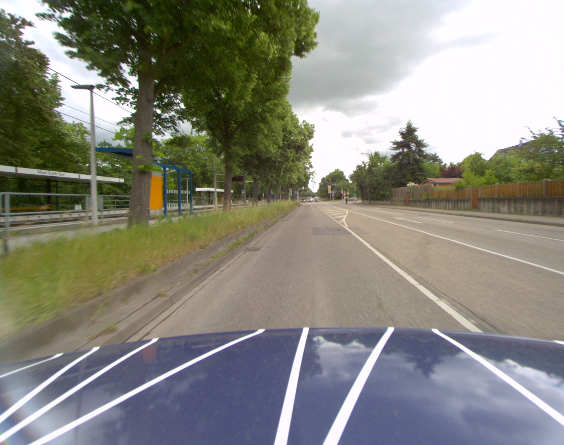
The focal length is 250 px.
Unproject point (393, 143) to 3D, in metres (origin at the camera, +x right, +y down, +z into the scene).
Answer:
(18.11, -12.77, 38.20)

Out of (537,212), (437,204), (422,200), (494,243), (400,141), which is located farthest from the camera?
(400,141)

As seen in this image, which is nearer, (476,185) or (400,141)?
(476,185)

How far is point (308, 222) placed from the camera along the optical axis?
1700 centimetres

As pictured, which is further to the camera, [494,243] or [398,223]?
[398,223]

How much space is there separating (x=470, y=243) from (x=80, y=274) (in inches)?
388

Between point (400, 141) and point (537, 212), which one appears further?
point (400, 141)

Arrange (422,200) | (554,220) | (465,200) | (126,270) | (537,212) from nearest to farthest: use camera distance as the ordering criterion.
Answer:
(126,270) < (554,220) < (537,212) < (465,200) < (422,200)

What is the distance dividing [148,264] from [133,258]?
0.29 meters

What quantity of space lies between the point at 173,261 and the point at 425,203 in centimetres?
2990

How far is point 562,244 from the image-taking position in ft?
22.5

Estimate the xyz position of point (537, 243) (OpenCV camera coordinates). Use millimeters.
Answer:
(8116, 695, 7284)

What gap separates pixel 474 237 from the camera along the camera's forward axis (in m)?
8.74

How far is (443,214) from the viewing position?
753 inches

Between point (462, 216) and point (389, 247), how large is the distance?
12.8m

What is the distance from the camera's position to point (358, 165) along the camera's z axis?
61.3 meters

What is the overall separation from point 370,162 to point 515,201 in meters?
33.7

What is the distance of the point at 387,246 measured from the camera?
8.08 m

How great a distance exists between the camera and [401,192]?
36.1m

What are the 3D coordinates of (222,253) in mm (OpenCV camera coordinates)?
(-1676, 878, 7543)

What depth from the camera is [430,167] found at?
1547 inches

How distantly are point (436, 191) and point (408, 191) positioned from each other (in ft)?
26.4

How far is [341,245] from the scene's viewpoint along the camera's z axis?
8727mm
